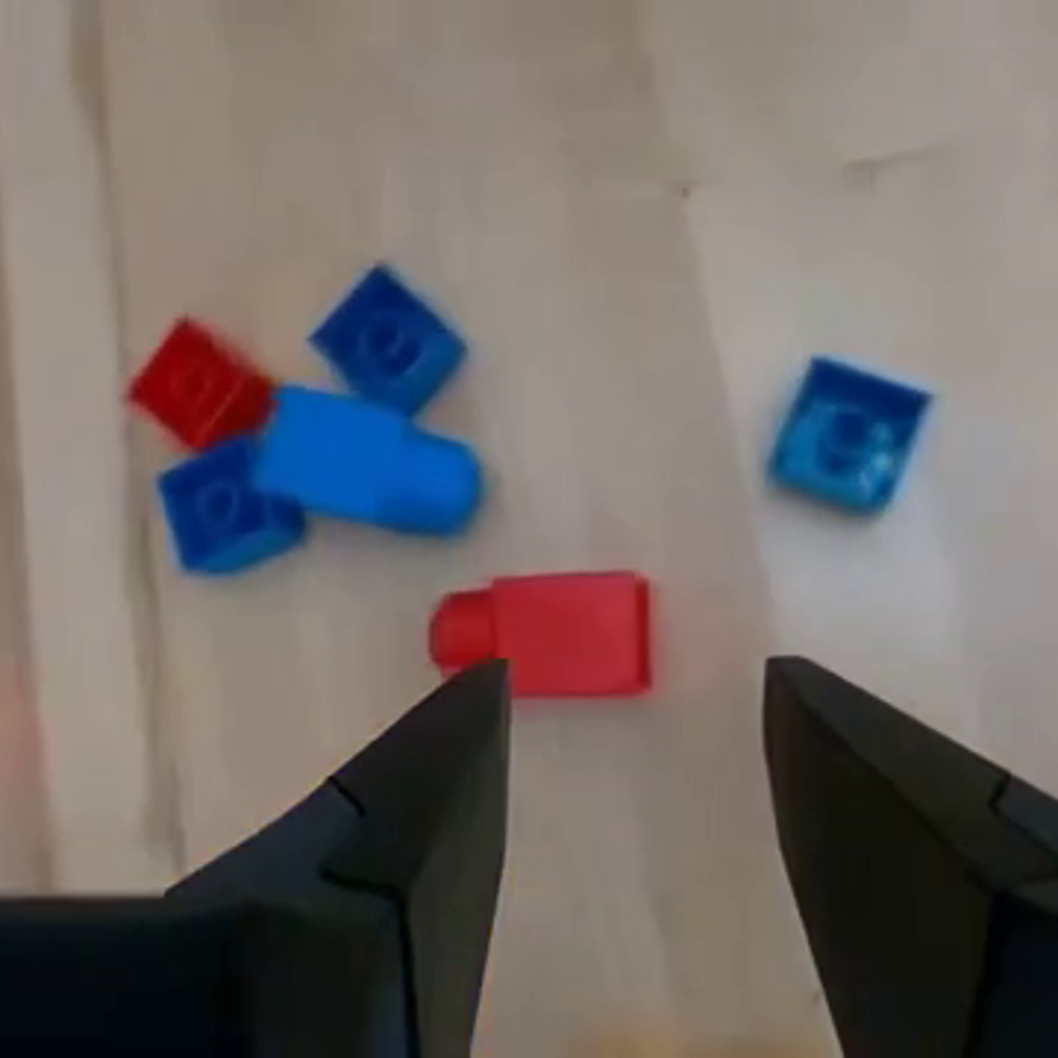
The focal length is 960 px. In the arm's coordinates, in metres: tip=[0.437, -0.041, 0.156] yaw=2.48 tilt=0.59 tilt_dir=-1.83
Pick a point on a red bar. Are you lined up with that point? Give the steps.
Red bar: at (548, 630)
Going straight down, the gripper lands at: (733, 702)
Gap right in the picture: about -0.044 m
Gap up in the picture: about 0.018 m
Picture right, in the arm's axes = (cos(yaw), sin(yaw)) = (cos(2.48), sin(2.48)) = (-0.789, 0.614)
Picture up, in the arm's axes = (-sin(yaw), cos(yaw)) = (-0.614, -0.789)
Move = gap right * picture right + gap up * picture up = -0.044 * (-0.789, 0.614) + 0.018 * (-0.614, -0.789) = (0.024, -0.041) m
New position = tip + move = (0.437, -0.041) + (0.024, -0.041) = (0.461, -0.082) m
Distance to move = sqrt(0.024^2 + (-0.041)^2) = 0.048 m
Lined up (within 0.02 m)? 0.048 >= 0.02, so no
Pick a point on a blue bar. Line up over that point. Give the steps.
Blue bar: at (368, 465)
Going straight down, the gripper lands at: (733, 702)
Gap right in the picture: about -0.093 m
Gap up in the picture: about 0.063 m
Picture right, in the arm's axes = (cos(yaw), sin(yaw)) = (cos(2.48), sin(2.48)) = (-0.789, 0.614)
Picture up, in the arm's axes = (-sin(yaw), cos(yaw)) = (-0.614, -0.789)
Move = gap right * picture right + gap up * picture up = -0.093 * (-0.789, 0.614) + 0.063 * (-0.614, -0.789) = (0.035, -0.107) m
New position = tip + move = (0.437, -0.041) + (0.035, -0.107) = (0.472, -0.148) m
Distance to move = sqrt(0.035^2 + (-0.107)^2) = 0.113 m
Lined up before moving (within 0.02 m)? 0.113 >= 0.02, so no
